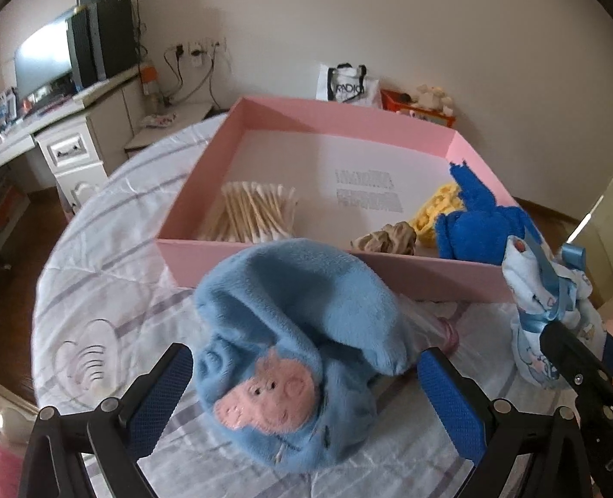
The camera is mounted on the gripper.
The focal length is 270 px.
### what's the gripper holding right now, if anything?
nothing, the jaws are open

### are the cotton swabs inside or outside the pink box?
inside

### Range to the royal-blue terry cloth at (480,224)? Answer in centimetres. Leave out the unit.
15.8

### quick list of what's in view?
A pink box with cotton swabs and bunched cloths in it, a blue fuzzy cloth with a pink animal face, a tied patterned bundle, a bed, and a desk with a monitor behind.

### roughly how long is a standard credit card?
about 8.5 cm

